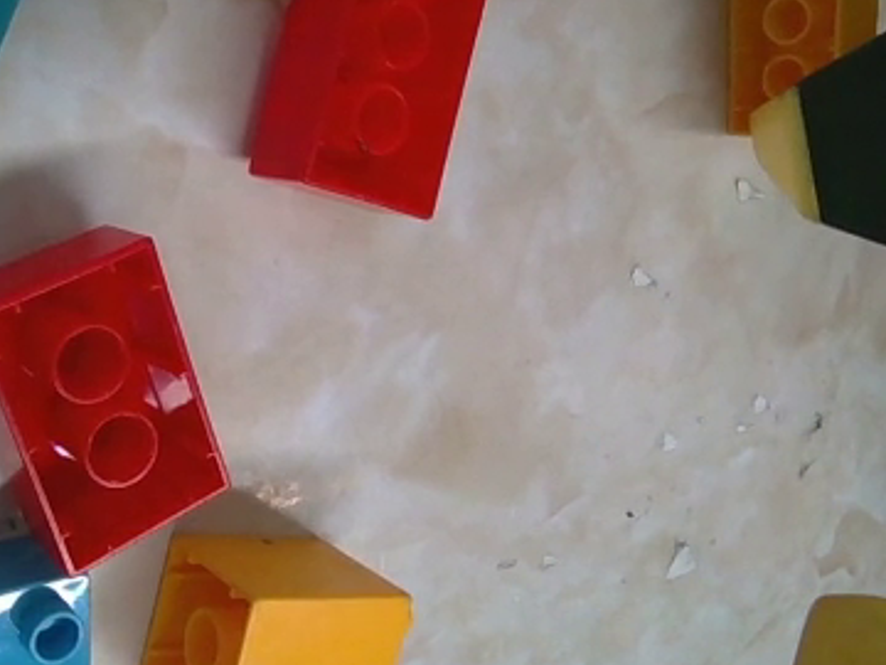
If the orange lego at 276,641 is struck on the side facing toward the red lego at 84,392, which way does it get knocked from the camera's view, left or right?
right

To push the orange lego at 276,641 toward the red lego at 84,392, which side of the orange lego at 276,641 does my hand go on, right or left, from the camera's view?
right

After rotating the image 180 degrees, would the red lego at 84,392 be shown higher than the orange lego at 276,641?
no

